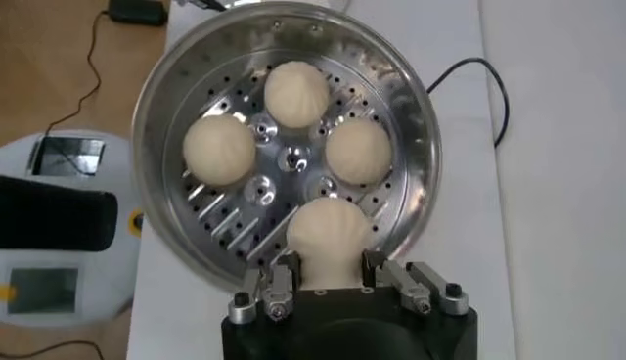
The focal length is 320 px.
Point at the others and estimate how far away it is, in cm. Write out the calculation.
Pixel: (218, 152)
Edges: (184, 155), (255, 145)
Span in the image = sqrt((255 - 184)^2 + (155 - 145)^2) = 72 px
True span: about 7.3 cm
Distance = focal length * true span / span in the image = 320 * 7.3 / 72 = 32.4 cm
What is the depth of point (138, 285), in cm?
45.4
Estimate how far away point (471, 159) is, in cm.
58.5
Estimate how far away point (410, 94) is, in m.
0.353
